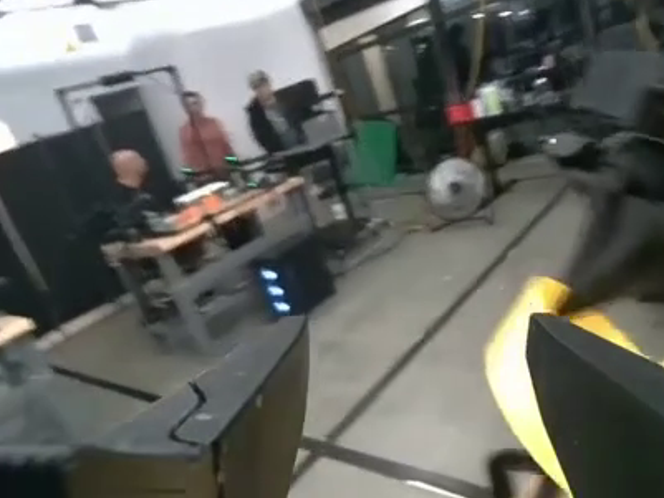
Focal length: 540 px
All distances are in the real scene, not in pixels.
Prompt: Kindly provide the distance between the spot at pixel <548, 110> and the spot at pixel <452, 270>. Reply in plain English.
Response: They're about 163 centimetres apart.

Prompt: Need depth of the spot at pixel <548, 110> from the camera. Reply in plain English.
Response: 405 centimetres or so.

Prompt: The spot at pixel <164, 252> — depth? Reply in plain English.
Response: Roughly 321 centimetres from the viewpoint.

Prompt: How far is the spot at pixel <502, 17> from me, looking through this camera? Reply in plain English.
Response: Its depth is about 440 centimetres.

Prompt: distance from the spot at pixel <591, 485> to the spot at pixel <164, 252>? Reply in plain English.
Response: Looks like 328 centimetres.

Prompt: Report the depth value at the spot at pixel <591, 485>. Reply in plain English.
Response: 8 centimetres.

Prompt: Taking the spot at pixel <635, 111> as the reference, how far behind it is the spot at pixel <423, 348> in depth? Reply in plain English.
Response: I'd say 246 centimetres.

